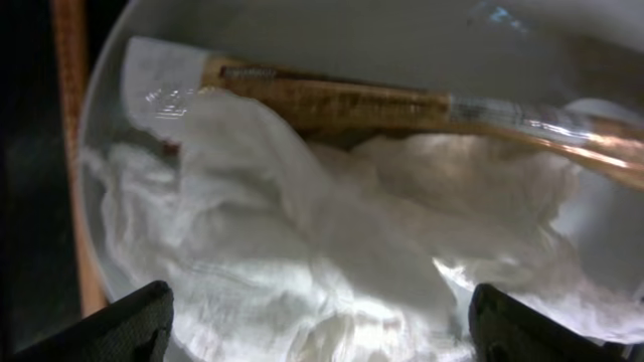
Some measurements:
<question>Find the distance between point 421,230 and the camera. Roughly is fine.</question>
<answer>About 4 in</answer>
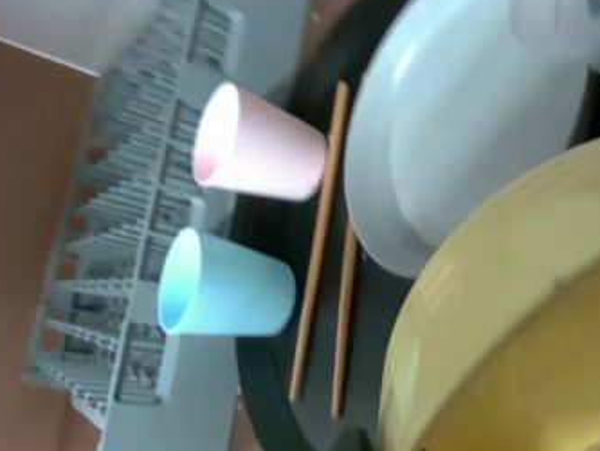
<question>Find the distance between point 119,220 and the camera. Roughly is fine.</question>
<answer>About 32 in</answer>
